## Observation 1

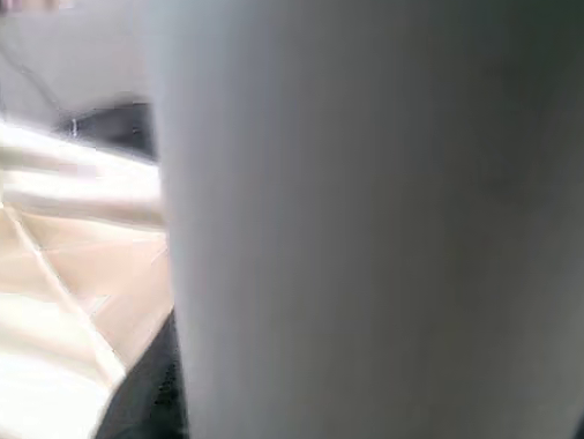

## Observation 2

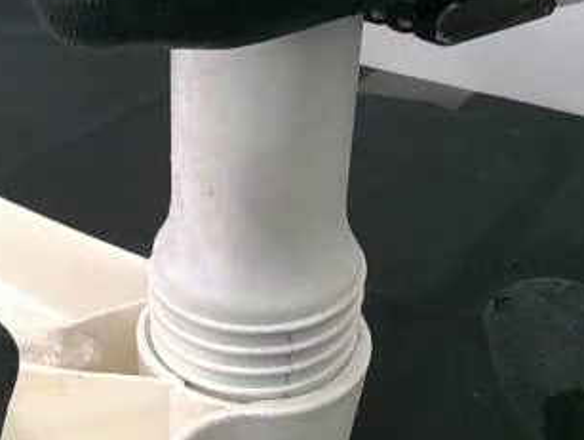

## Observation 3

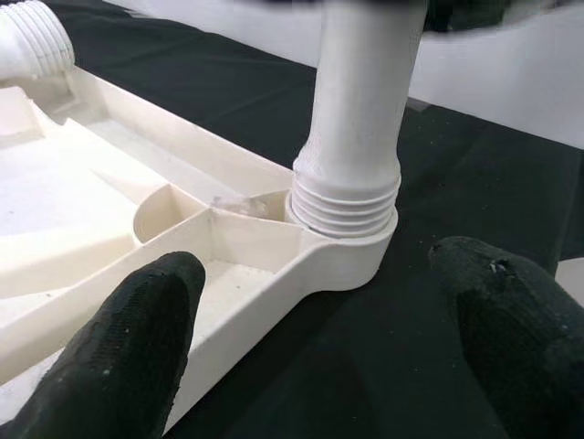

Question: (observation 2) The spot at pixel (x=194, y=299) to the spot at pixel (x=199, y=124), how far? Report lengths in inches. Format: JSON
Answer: {"result_in": 1.6}

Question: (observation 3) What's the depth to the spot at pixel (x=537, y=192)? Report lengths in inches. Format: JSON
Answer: {"result_in": 10.9}

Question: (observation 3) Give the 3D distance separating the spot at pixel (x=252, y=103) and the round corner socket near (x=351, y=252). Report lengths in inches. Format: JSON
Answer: {"result_in": 8.9}

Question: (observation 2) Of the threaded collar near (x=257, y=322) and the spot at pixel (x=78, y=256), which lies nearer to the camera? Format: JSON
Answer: {"result": "threaded collar near (x=257, y=322)"}

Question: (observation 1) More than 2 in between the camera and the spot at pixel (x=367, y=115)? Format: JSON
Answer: {"result": false}

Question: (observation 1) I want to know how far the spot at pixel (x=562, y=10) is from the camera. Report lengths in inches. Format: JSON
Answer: {"result_in": 1.5}

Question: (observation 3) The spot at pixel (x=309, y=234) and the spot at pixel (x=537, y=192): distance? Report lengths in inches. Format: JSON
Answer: {"result_in": 8.0}

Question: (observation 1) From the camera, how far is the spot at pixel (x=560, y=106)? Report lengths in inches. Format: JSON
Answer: {"result_in": 1.6}

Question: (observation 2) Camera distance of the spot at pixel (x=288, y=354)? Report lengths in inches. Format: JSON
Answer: {"result_in": 6.7}

